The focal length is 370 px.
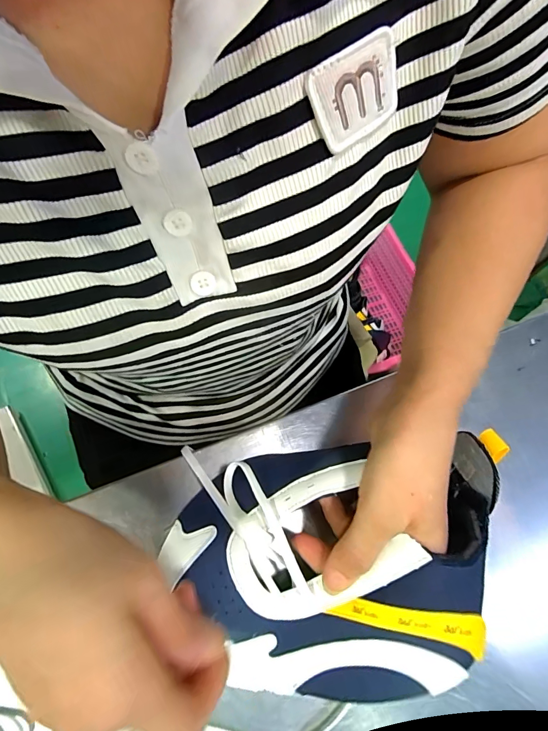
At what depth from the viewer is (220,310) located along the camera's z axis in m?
0.183

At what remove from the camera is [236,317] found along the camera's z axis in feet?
0.627

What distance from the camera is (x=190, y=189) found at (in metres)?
0.148

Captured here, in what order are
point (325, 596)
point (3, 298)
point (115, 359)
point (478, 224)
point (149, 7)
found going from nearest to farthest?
1. point (149, 7)
2. point (3, 298)
3. point (115, 359)
4. point (325, 596)
5. point (478, 224)

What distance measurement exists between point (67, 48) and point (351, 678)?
0.328 meters

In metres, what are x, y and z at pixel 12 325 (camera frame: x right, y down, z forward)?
(-0.113, -0.017, 0.161)

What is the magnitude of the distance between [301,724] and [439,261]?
1.065 feet

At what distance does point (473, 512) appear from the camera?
0.732 feet

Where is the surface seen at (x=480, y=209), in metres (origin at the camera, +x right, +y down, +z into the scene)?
(0.139, -0.105, 0.251)

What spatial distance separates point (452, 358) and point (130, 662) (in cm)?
21.4

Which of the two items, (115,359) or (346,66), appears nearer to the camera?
(346,66)

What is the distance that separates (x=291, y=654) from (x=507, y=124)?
1.154 feet

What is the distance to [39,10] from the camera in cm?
12.1

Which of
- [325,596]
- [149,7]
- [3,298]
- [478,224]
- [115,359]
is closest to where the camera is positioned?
[149,7]

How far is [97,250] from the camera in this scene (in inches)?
5.98

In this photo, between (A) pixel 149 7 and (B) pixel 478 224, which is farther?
(B) pixel 478 224

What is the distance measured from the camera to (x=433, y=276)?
25.4cm

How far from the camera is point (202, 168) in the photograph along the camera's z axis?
0.479 ft

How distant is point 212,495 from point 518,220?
0.910ft

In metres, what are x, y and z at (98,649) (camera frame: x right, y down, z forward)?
(-0.065, 0.105, 0.138)

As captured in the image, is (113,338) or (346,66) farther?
(113,338)

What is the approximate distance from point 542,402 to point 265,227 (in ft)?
1.129

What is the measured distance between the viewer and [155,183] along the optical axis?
0.144 m
